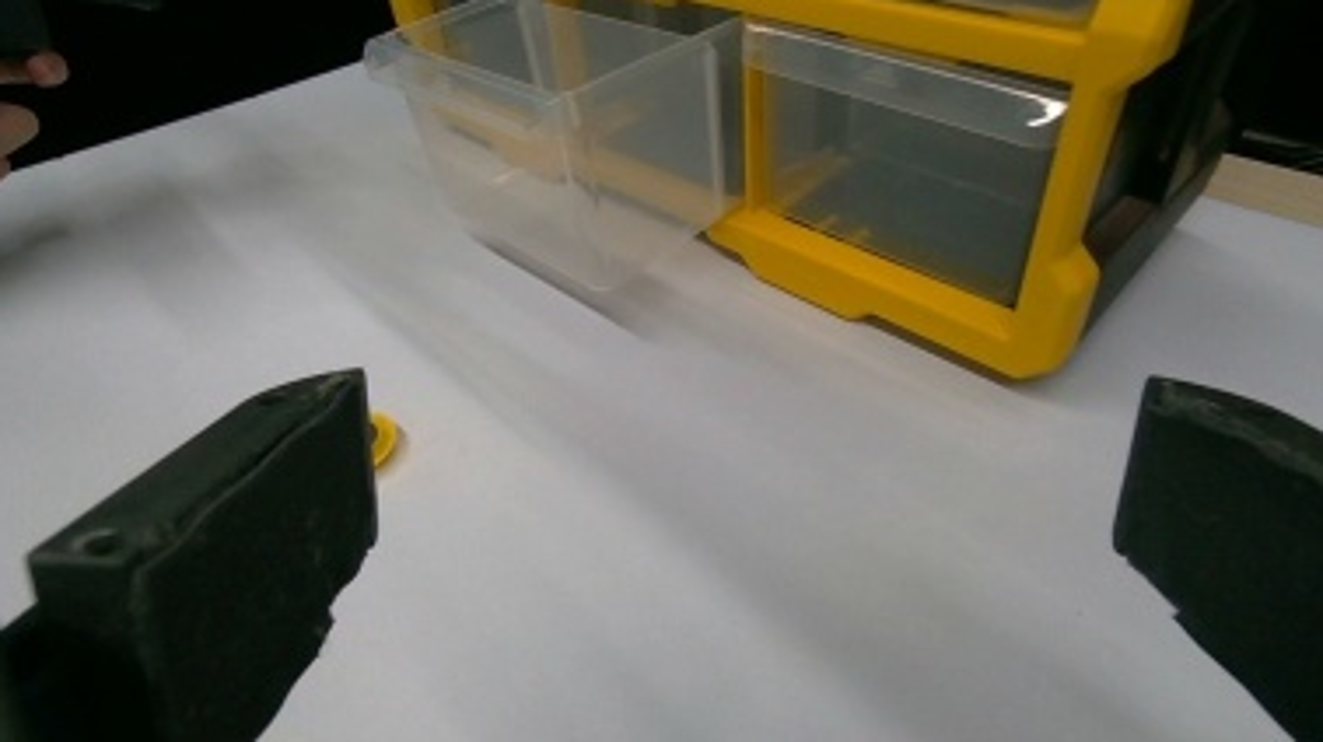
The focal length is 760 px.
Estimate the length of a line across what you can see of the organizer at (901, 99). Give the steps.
Real size ~ 31.7 cm
Edges: (428, 147), (1219, 147)
Apparent size = 1219 - 428 = 791 px
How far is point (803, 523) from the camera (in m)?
0.23
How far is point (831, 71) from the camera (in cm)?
25.3
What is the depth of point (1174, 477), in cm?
7.8
